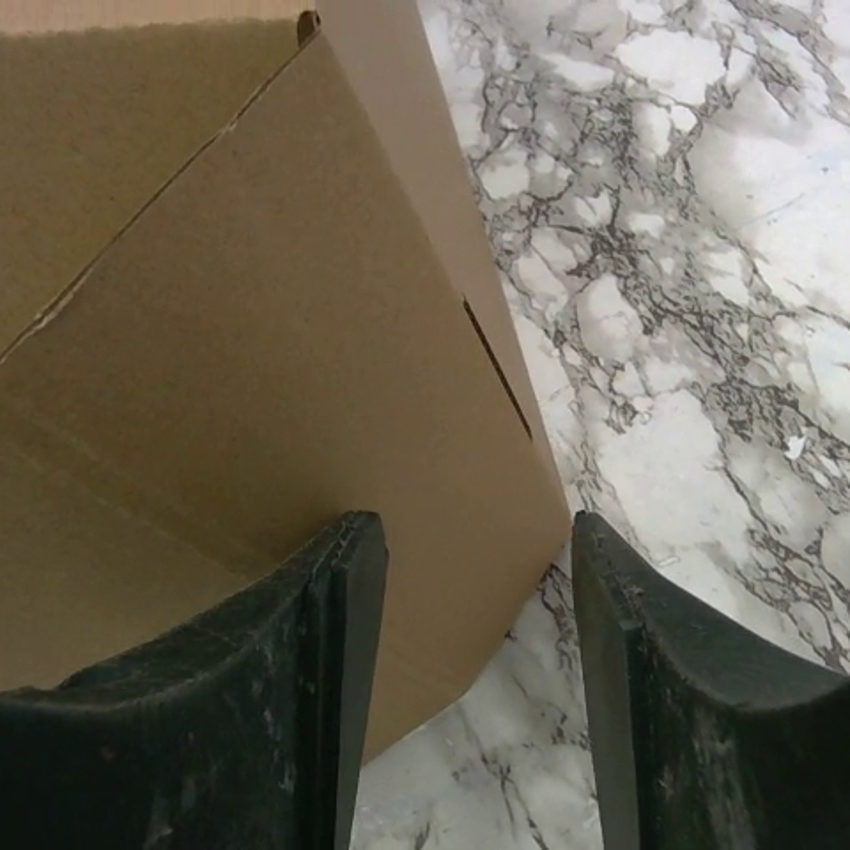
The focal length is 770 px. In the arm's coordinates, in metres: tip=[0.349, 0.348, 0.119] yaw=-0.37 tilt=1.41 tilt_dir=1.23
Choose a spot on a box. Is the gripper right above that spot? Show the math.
Box: at (181, 169)
Spot straight below the gripper: (549, 659)
Error right in the picture ≈ -0.022 m
Error up in the picture ≈ 0.020 m
Picture right, in the arm's axes = (cos(yaw), sin(yaw)) = (cos(-0.37), sin(-0.37)) = (0.932, -0.362)
Picture up, in the arm's axes = (-sin(yaw), cos(yaw)) = (0.362, 0.932)
Move = error right × picture right + error up × picture up = -0.022 × (0.932, -0.362) + 0.020 × (0.362, 0.932) = (-0.013, 0.027) m
Goal = tip + move = (0.349, 0.348) + (-0.013, 0.027) = (0.336, 0.375) m
Length of the move = √((-0.013)² + 0.027²) = 0.030 m
Lined up (within 0.02 m)? 0.030 ≥ 0.02, so no
